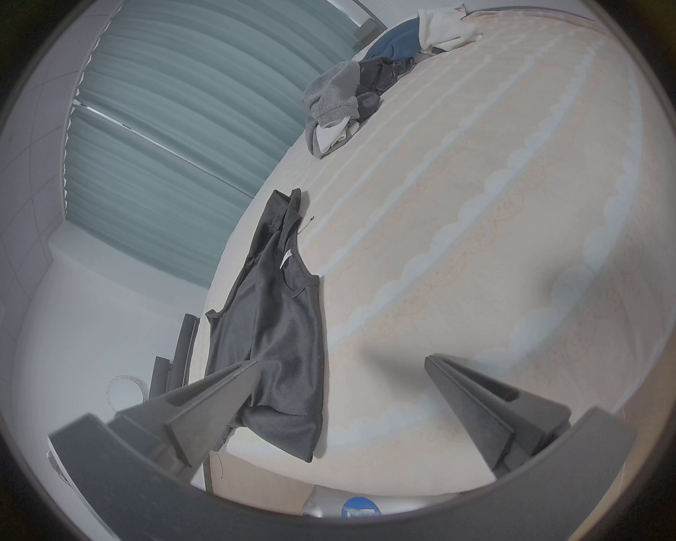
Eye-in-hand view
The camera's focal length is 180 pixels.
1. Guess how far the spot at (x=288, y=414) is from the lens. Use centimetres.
13
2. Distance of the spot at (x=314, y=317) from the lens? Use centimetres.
17
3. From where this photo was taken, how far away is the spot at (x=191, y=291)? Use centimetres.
210
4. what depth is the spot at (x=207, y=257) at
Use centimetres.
194
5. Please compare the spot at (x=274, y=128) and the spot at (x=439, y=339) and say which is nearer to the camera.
spot at (x=439, y=339)
